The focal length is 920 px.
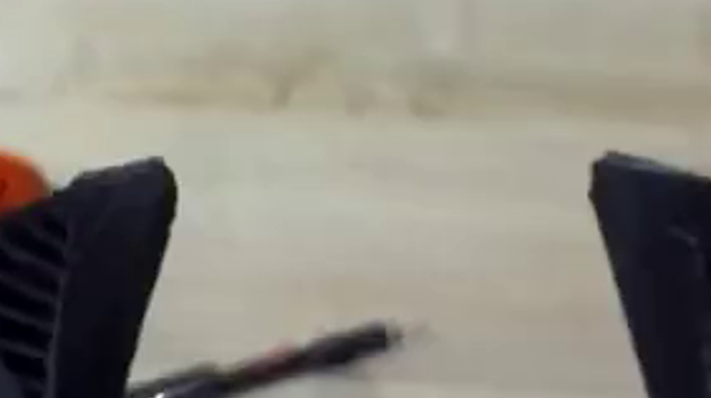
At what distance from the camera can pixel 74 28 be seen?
0.497m

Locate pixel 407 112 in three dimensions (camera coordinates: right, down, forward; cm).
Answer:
(2.6, -4.4, 46.0)

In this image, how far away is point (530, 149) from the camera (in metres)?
0.445

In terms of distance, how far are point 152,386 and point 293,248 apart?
0.278 ft

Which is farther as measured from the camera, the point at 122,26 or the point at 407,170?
the point at 122,26

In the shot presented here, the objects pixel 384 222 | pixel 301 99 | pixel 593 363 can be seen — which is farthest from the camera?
pixel 301 99

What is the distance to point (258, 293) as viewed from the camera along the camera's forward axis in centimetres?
41.6

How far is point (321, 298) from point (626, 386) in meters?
0.134

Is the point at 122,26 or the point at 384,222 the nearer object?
the point at 384,222

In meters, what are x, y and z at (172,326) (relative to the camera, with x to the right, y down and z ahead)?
(-0.079, 0.055, 0.410)

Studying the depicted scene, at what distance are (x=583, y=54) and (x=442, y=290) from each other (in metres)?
0.154

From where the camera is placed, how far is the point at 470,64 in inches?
18.60

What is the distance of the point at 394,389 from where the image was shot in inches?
15.41

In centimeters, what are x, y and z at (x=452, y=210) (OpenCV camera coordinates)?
(4.5, 0.5, 43.0)

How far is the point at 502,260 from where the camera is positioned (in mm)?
417

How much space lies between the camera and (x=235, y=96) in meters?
0.469

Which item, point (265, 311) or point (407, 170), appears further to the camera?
point (407, 170)

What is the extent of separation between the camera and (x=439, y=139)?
45.0 centimetres

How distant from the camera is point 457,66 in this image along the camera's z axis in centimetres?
47.2

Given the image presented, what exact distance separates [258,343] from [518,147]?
154mm

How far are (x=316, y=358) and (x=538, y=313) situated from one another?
0.098 metres

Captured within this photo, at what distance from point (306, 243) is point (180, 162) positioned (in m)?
0.077

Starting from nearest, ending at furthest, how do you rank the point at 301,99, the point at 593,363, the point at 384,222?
the point at 593,363 → the point at 384,222 → the point at 301,99
